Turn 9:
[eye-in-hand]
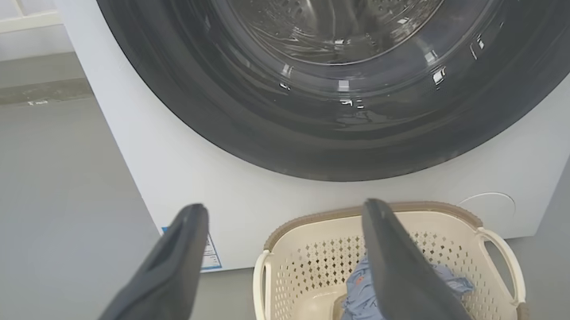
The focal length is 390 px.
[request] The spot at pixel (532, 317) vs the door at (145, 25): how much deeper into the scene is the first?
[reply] 6.5 inches behind.
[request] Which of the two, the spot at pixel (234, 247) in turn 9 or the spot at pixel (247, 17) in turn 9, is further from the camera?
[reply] the spot at pixel (234, 247) in turn 9
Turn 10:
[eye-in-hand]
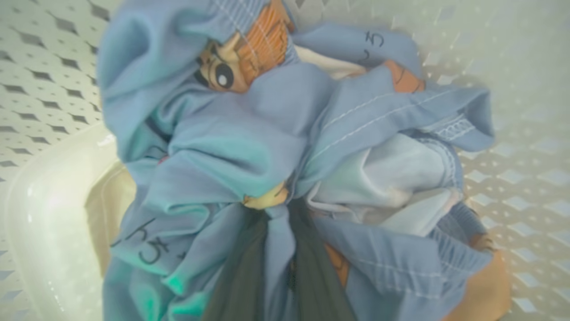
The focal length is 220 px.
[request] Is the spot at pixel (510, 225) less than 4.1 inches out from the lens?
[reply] No
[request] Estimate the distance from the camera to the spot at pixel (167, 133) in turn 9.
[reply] The camera is 18.3 inches from the spot at pixel (167, 133) in turn 9.
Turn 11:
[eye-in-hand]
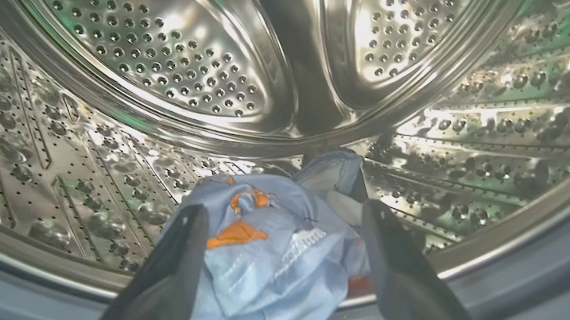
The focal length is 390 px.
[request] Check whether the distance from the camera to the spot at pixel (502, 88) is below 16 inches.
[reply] Yes
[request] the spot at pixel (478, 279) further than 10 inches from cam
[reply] No
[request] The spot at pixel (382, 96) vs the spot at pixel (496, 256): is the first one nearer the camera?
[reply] No
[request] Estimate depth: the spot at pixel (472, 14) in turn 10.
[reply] Depth: 5.7 inches.
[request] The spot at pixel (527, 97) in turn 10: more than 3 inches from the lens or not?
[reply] Yes
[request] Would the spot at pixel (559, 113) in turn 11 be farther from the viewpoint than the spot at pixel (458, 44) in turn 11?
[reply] No
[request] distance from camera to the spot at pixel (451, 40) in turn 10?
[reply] Roughly 5.7 inches.
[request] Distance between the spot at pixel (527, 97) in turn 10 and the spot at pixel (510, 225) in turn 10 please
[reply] Estimated: 3.7 inches.
